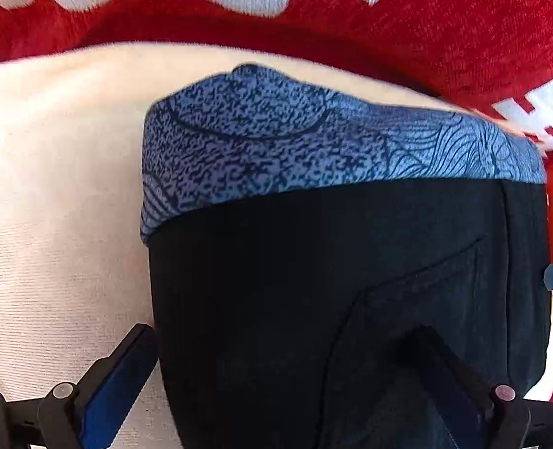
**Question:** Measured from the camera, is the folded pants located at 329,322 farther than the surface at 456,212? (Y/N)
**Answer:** N

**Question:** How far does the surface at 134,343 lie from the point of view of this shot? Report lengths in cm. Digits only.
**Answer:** 9.6

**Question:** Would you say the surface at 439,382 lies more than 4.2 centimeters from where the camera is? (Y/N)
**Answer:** Y

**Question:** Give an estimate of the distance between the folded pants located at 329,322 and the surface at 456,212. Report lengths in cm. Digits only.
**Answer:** 8.5

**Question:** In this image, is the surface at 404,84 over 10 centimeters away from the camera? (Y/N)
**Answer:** Y

